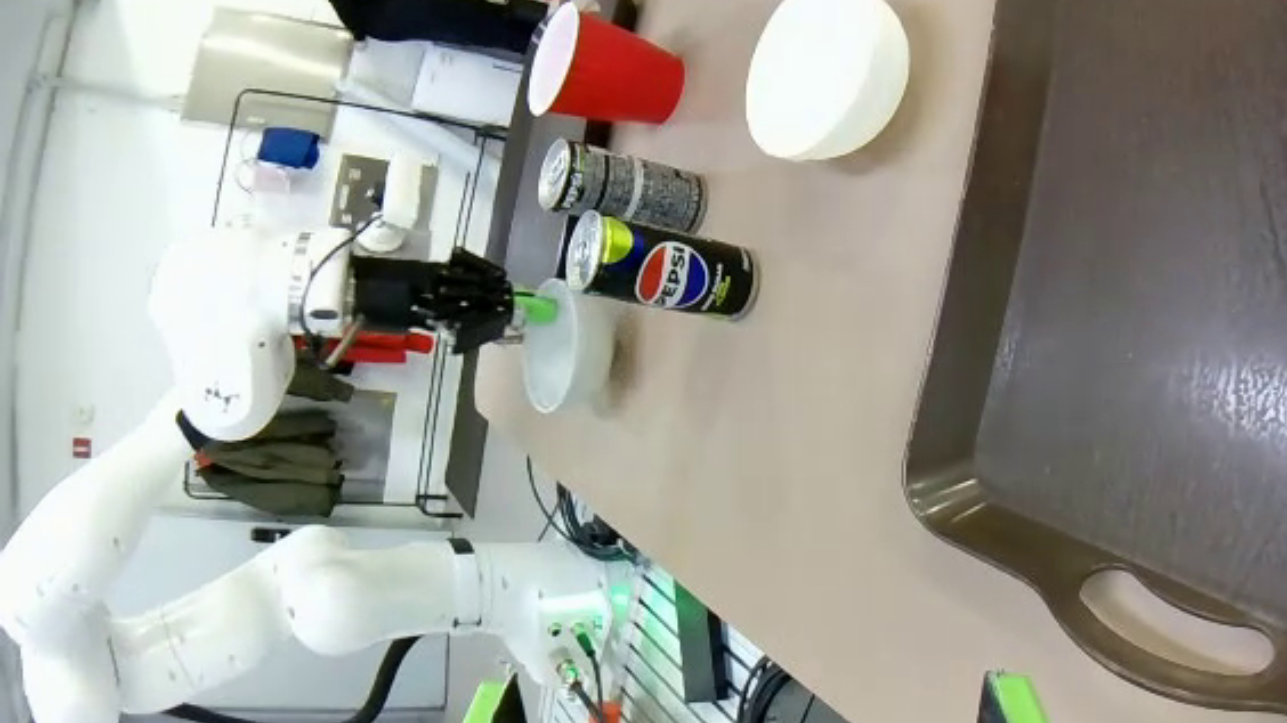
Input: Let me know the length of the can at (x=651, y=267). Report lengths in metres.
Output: I make the can at (x=651, y=267) about 0.125 metres.
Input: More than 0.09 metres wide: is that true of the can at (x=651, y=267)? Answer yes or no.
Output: no
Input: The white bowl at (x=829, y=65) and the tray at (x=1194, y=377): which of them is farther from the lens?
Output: The white bowl sits farther back.
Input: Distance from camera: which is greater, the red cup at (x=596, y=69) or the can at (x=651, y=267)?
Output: The red cup, it's more distant.
